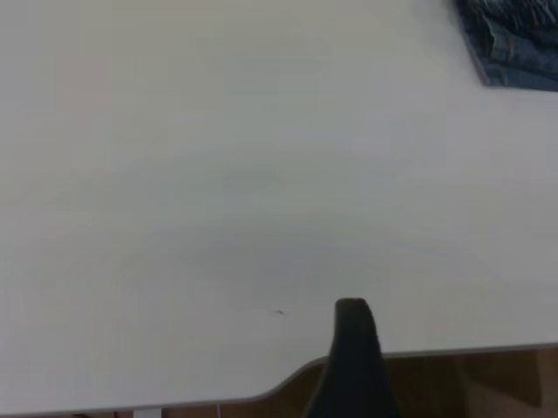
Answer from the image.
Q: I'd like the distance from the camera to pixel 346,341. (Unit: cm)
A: 10.4 centimetres.
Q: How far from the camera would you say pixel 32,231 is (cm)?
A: 42.6 centimetres.
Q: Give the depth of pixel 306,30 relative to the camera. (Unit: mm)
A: 541 millimetres.
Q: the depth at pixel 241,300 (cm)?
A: 39.4 centimetres.
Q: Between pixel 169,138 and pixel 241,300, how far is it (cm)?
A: 16.7 centimetres.
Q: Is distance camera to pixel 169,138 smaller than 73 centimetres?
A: Yes.
